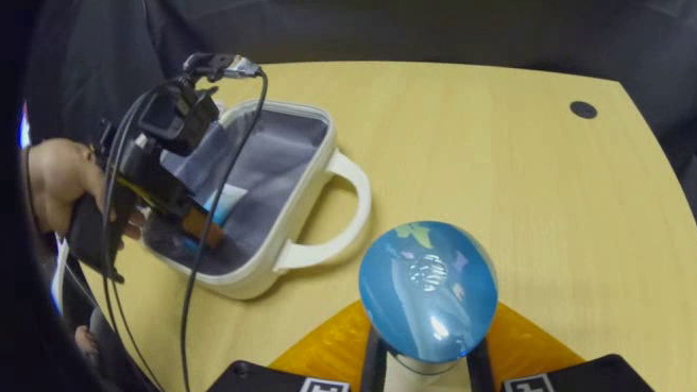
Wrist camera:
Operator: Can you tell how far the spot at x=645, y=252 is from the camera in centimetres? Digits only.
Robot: 30.4
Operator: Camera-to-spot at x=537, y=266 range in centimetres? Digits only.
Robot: 33.7
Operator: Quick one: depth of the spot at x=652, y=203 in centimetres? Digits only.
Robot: 34.5
